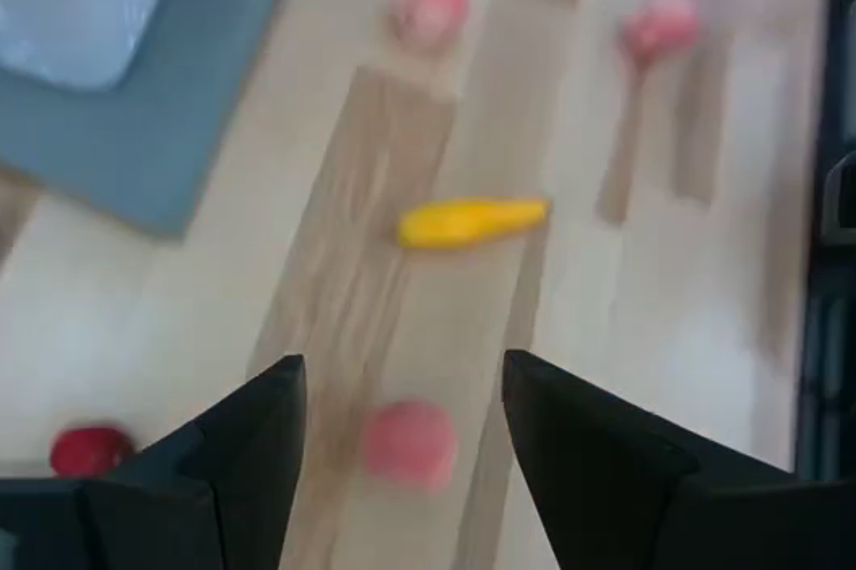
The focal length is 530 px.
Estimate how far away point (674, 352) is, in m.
0.22
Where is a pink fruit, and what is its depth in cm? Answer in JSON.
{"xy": [407, 441], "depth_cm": 17.4}
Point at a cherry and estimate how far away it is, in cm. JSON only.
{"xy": [88, 449], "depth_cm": 15.7}
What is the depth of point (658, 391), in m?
0.22
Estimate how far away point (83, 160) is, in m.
0.18
